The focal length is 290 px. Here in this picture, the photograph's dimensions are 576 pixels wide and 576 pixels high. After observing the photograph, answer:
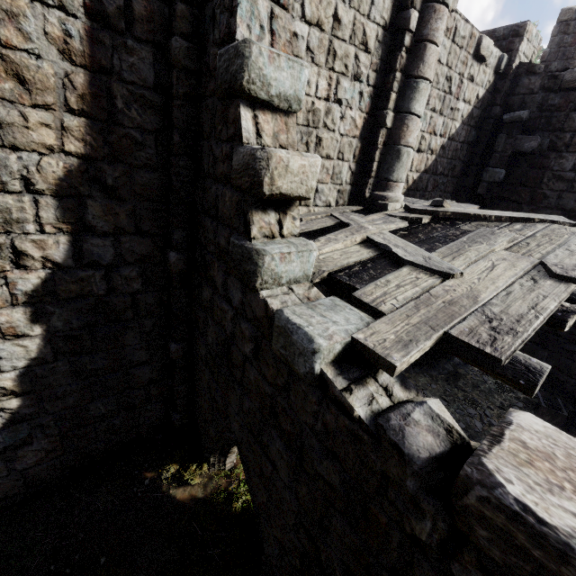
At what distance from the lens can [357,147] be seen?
6246 mm

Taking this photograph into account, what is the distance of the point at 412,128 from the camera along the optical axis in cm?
615

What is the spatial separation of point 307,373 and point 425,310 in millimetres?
1373

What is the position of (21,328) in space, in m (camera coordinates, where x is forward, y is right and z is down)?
(3.83, -3.55, 0.53)

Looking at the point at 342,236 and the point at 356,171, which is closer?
the point at 342,236

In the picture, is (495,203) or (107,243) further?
(495,203)

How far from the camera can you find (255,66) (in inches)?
112

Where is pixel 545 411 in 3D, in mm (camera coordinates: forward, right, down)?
(7266, 6505, 3122)

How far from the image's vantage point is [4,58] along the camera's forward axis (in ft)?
9.49

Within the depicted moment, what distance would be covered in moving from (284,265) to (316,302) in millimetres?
537

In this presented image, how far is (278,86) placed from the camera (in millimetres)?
3070

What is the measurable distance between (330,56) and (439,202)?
3365 mm

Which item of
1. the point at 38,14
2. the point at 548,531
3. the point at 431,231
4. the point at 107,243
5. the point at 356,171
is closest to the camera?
the point at 548,531

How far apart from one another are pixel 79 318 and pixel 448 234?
605cm

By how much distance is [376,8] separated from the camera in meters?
5.24

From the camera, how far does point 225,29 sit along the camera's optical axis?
3.08 meters

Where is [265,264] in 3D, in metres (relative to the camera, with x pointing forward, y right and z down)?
(2.97, -0.24, -0.25)

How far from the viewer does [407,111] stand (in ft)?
19.7

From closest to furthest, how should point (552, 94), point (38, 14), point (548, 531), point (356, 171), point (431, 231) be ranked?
point (548, 531) → point (38, 14) → point (431, 231) → point (356, 171) → point (552, 94)

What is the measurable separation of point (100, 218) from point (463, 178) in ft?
33.6

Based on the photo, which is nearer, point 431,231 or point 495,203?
point 431,231

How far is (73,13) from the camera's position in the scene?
306 cm

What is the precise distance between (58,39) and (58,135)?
947 mm
